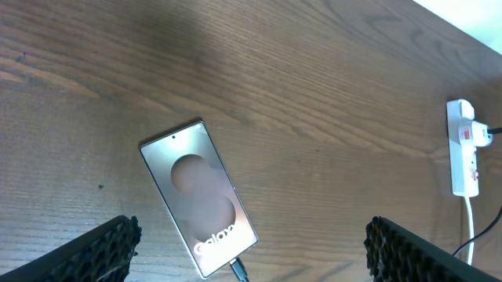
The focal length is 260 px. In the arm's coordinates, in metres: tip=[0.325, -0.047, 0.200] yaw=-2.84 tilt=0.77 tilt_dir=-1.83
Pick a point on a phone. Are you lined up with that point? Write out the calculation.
Phone: at (205, 207)
Where the gripper would land if lowered vertically: (165, 201)
Gap right in the image ≈ 0.045 m
Gap up in the image ≈ -0.008 m
Image right, in the arm's axes = (cos(yaw), sin(yaw)) = (cos(-2.84), sin(-2.84)) = (-0.955, -0.297)
Image up, in the arm's axes = (-sin(yaw), cos(yaw)) = (0.297, -0.955)
Move = gap right · image right + gap up · image up = 0.045 · (-0.955, -0.297) + (-0.008) · (0.297, -0.955) = (-0.045, -0.006) m
New position = tip + move = (0.325, -0.047) + (-0.045, -0.006) = (0.280, -0.053) m
Distance to move = √((-0.045)² + (-0.006)²) = 0.045 m
Lined up (within 0.02 m)? 0.045 ≥ 0.02, so no
